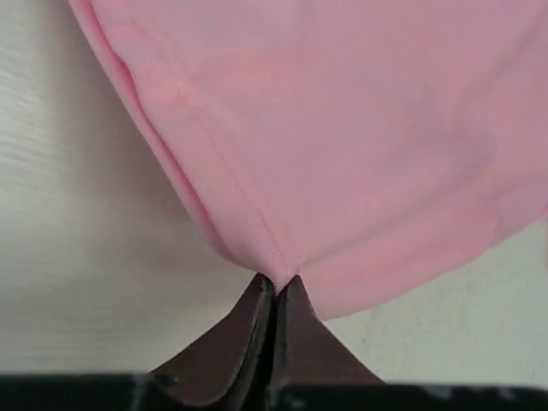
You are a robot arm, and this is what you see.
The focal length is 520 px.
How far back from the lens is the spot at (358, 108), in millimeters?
247 mm.
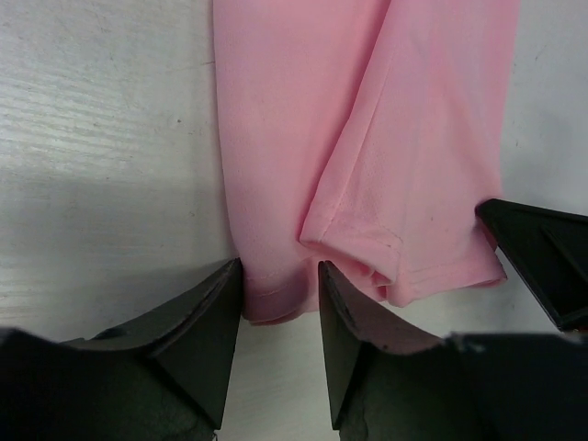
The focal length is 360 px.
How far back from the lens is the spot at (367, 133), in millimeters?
169 mm.
